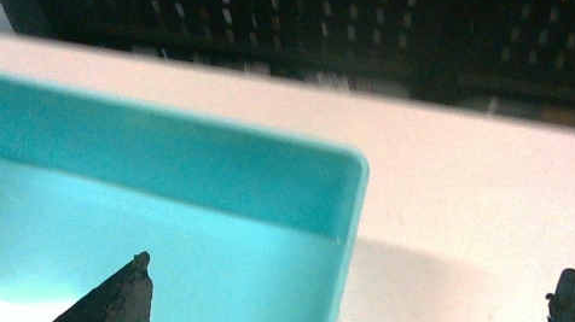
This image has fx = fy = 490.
vertical gripper-frame offset to the blue box near <221, 291>?
=> 6.2 inches down
Is the target, the blue box near <221, 291>, left or right of where the fingers are?
=> left
would 3.3 inches of forward travel leave the gripper short of the blue box near <221, 291>
=> yep
